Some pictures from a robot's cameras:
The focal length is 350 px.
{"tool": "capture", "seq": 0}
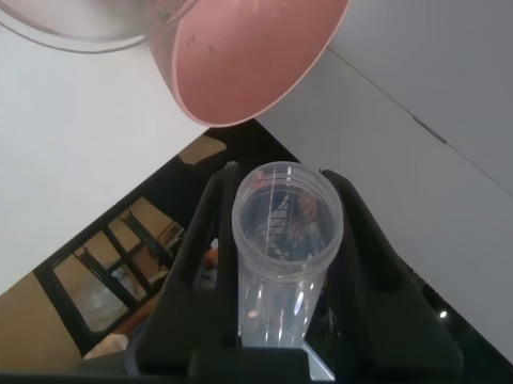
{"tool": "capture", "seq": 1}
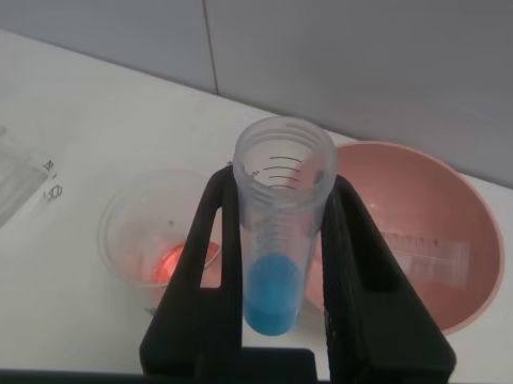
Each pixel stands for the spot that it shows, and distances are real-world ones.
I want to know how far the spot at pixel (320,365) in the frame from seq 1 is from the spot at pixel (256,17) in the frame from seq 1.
The actual distance between the spot at pixel (320,365) in the frame from seq 1 and the spot at pixel (256,17) in the frame from seq 1 is close to 29.8 cm.
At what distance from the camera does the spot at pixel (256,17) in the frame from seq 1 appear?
The spot at pixel (256,17) in the frame from seq 1 lies at roughly 31.7 cm from the camera.
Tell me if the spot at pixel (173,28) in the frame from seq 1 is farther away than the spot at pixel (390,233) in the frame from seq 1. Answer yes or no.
Yes.
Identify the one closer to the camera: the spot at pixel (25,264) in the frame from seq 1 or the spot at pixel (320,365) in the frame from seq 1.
Checking the spot at pixel (25,264) in the frame from seq 1 against the spot at pixel (320,365) in the frame from seq 1, the one with less depth is the spot at pixel (320,365) in the frame from seq 1.
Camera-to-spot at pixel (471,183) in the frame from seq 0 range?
The distance between the lens and the spot at pixel (471,183) in the frame from seq 0 is 38.2 cm.
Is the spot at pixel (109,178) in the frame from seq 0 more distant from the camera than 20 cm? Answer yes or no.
Yes.
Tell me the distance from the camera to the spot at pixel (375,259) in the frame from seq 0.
The distance between the lens and the spot at pixel (375,259) in the frame from seq 0 is 8.7 cm.
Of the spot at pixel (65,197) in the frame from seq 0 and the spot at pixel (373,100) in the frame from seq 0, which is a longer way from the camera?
Depth comparison of the spot at pixel (65,197) in the frame from seq 0 and the spot at pixel (373,100) in the frame from seq 0: the farther is the spot at pixel (373,100) in the frame from seq 0.
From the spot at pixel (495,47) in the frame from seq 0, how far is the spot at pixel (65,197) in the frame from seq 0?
As the crow flies, the spot at pixel (495,47) in the frame from seq 0 to the spot at pixel (65,197) in the frame from seq 0 is 36.9 cm.
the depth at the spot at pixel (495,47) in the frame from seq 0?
The spot at pixel (495,47) in the frame from seq 0 lies at roughly 26.2 cm from the camera.
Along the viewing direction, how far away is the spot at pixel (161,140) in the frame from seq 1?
The camera is separated from the spot at pixel (161,140) in the frame from seq 1 by 38.2 cm.
